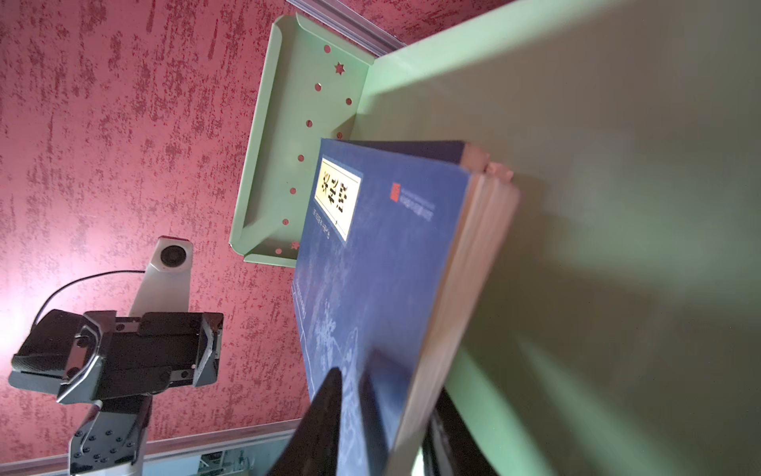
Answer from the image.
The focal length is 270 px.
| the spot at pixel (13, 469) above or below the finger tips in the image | Below |
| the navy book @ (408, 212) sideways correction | Right 1.1 centimetres |
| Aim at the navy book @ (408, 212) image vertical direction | Up |
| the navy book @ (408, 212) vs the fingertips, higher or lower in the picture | Higher |
